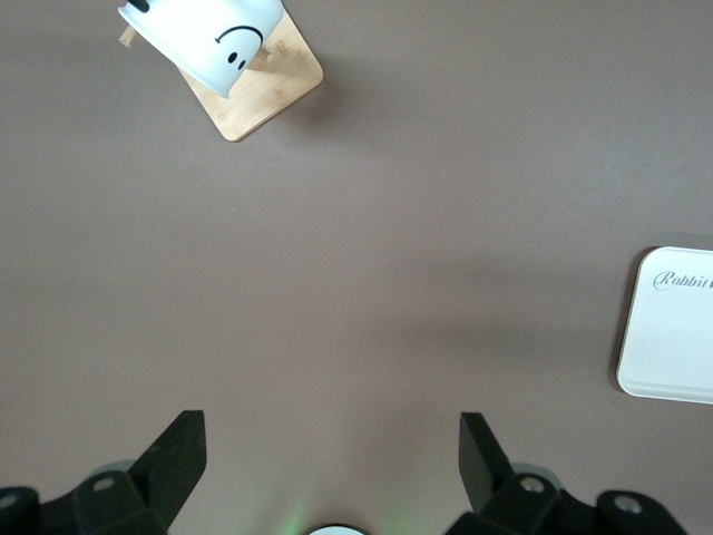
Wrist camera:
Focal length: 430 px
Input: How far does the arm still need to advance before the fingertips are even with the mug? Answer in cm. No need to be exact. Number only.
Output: 18
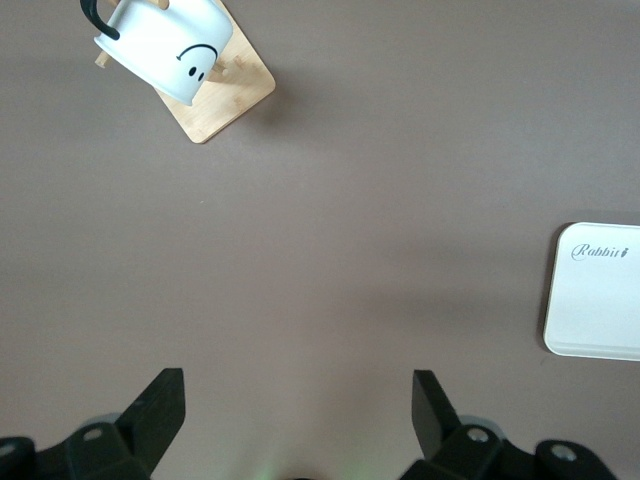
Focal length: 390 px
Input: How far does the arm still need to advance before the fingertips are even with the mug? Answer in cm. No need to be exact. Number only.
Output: 19
